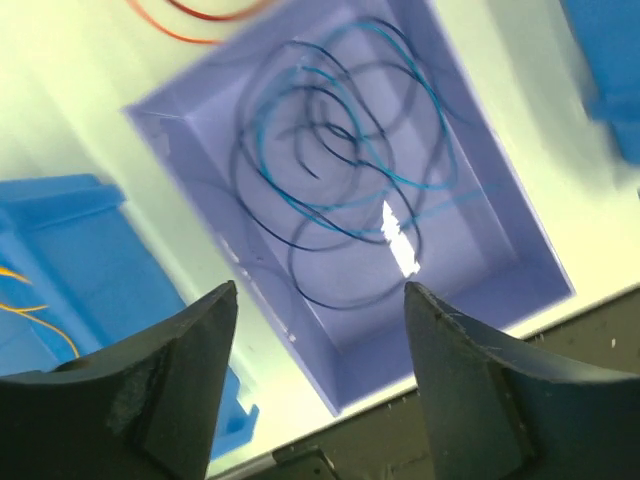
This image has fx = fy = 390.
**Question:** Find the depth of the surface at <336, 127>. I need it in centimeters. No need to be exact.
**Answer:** About 28 cm from the camera.

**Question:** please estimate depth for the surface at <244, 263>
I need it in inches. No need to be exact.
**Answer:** The surface at <244, 263> sits about 10 in away.

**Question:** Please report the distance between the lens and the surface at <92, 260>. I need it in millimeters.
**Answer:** I'd say 238 mm.

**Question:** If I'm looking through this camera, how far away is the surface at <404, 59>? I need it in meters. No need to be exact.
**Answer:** 0.26 m, roughly.

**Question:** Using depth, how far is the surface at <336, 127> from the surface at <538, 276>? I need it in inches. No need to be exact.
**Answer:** 7 in

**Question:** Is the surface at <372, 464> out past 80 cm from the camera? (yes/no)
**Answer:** no

